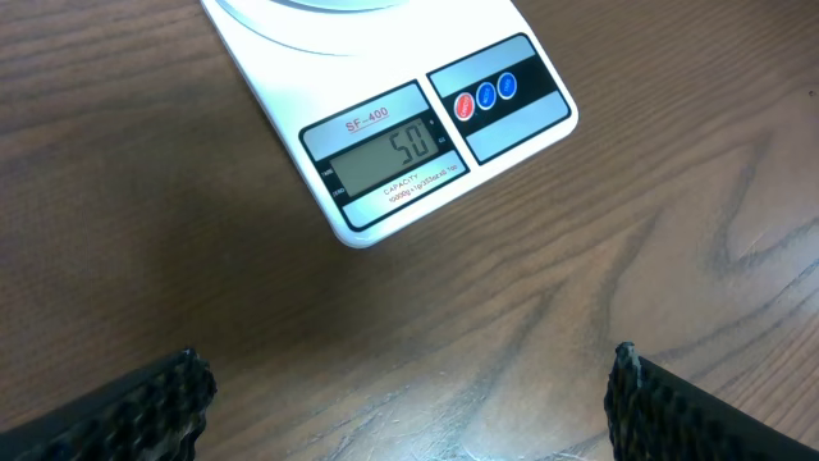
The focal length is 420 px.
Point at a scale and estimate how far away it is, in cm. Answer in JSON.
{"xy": [413, 96], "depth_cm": 21.0}
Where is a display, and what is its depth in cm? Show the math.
Position in the image: (405, 146)
Edges: (340, 178), (428, 134)
Size in the image = √((428 - 340)² + (178 - 134)²) = 98 px
Actual size ≈ 5.0 cm
Depth = focal length · actual size / size in the image = 420 · 5.0 / 98 = 21.4 cm
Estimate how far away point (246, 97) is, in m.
0.22
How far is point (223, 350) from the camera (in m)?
0.18
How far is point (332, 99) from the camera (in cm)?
20.1
